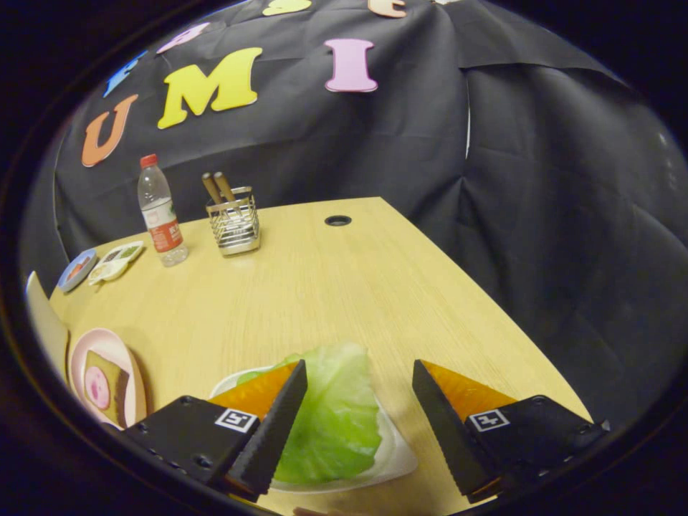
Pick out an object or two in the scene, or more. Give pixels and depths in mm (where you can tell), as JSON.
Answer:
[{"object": "wire holder", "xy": [233, 226]}, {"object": "leafy greens", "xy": [334, 416], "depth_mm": 126}, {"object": "water bottle", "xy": [160, 211]}, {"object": "pink plate", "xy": [105, 341]}, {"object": "shallow white tray", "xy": [398, 459]}]

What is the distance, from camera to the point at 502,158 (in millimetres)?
521

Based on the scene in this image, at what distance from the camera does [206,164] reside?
0.576m

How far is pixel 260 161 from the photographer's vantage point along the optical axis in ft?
2.069

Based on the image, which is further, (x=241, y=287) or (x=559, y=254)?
(x=559, y=254)

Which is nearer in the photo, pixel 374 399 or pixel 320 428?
pixel 320 428

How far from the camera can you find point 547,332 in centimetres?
46.1

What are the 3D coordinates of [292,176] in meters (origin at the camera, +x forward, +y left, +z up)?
(0.686, 0.169, 0.297)

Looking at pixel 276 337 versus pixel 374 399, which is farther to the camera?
pixel 276 337

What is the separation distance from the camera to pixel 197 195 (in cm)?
61.9

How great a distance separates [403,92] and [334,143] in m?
0.327

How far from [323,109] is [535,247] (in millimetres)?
801

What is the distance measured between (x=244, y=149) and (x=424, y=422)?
802 millimetres

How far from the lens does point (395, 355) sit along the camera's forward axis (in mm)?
192

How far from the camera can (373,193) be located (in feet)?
2.507

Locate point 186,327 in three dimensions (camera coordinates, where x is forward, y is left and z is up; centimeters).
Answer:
(22.3, 19.8, -9.6)

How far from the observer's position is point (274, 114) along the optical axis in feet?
1.807

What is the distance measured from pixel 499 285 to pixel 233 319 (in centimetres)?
77.7
